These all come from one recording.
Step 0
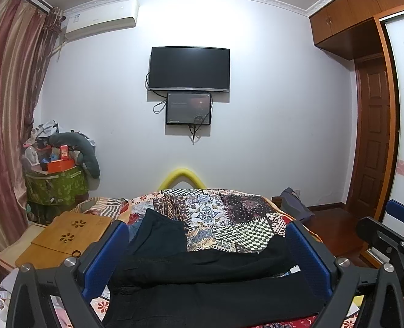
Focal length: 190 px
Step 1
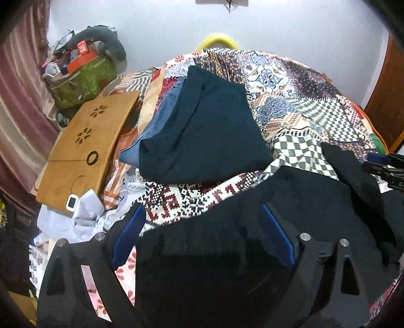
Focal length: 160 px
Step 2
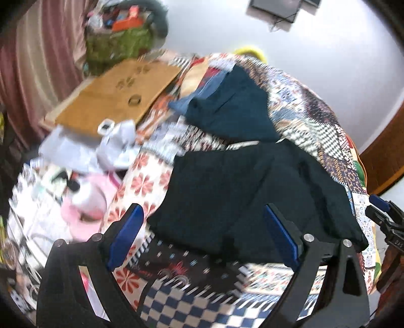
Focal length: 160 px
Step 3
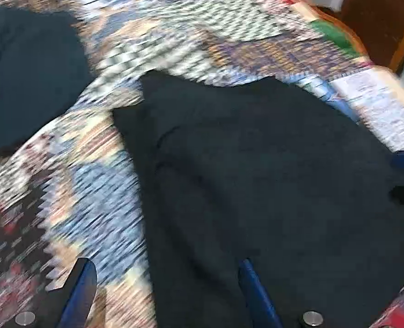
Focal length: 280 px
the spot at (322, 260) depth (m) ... 0.14
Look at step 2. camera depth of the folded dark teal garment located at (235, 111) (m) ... 0.43
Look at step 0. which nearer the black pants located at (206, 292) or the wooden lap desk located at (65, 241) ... black pants
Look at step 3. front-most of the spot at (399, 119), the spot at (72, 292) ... spot at (72, 292)
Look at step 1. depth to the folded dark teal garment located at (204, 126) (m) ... 0.34
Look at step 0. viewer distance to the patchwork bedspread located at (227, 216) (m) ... 0.89
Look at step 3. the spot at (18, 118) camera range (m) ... 0.31
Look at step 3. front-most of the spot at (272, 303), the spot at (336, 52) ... spot at (272, 303)
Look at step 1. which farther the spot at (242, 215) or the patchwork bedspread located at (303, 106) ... patchwork bedspread located at (303, 106)
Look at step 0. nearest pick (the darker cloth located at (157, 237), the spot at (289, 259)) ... spot at (289, 259)
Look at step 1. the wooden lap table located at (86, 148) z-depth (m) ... 0.39
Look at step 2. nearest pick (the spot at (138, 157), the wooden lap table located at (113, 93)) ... spot at (138, 157)
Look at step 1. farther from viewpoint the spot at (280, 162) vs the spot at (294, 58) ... spot at (294, 58)
